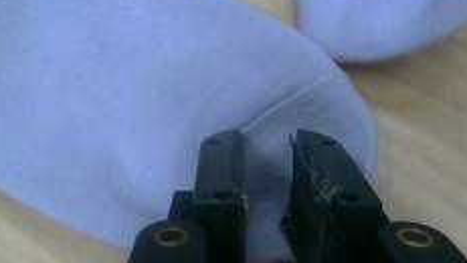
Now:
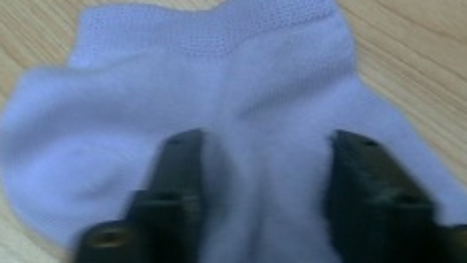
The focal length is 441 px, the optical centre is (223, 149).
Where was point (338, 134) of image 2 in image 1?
on the gripper
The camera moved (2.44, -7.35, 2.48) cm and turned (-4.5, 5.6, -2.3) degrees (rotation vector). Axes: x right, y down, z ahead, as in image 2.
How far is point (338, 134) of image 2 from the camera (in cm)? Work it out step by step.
Match in image 1: it moves with the camera, so can't triangulate
Depth ≈ 9.4 cm
